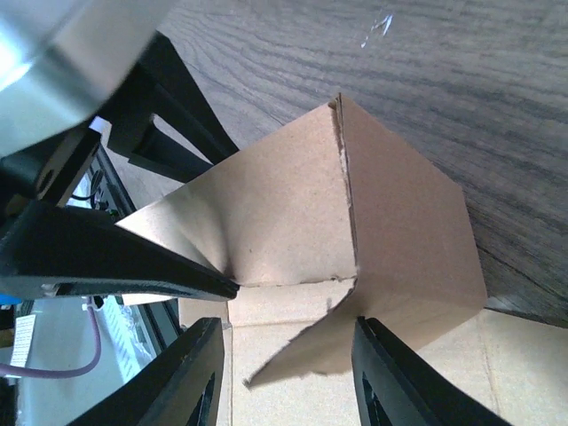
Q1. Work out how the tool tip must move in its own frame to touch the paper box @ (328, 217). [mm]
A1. 11 millimeters to the right, 29 millimeters up and 16 millimeters forward

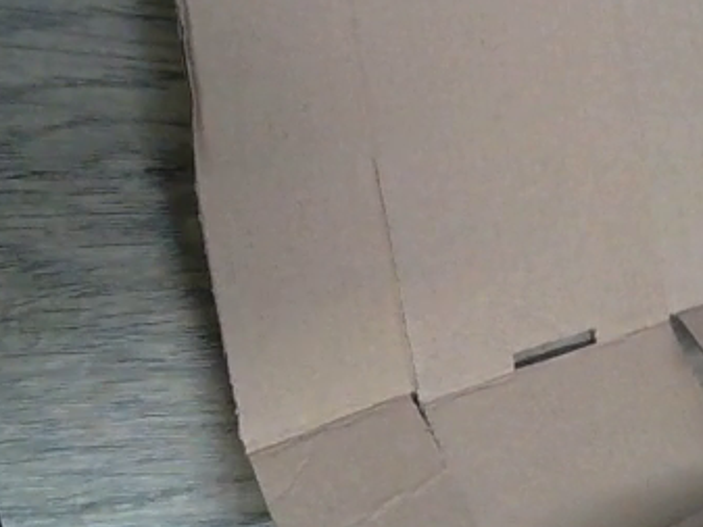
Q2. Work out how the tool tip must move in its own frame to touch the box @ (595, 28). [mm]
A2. 67 millimeters to the right, 25 millimeters up and 167 millimeters forward

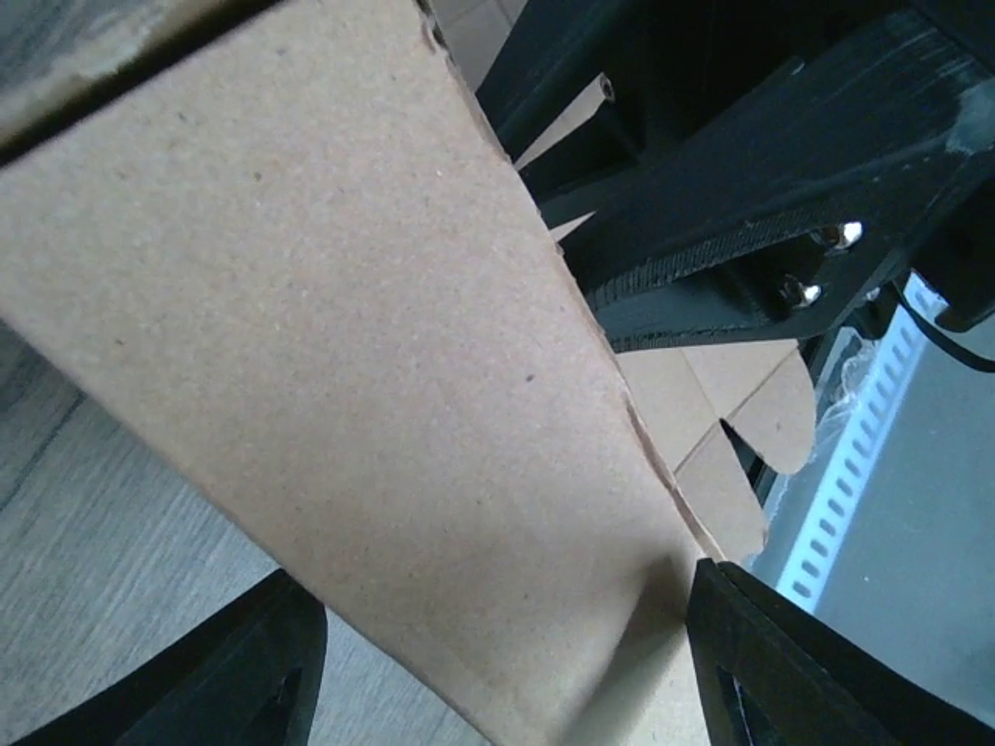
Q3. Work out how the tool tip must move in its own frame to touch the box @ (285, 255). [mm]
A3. 23 millimeters to the left, 57 millimeters up and 10 millimeters back

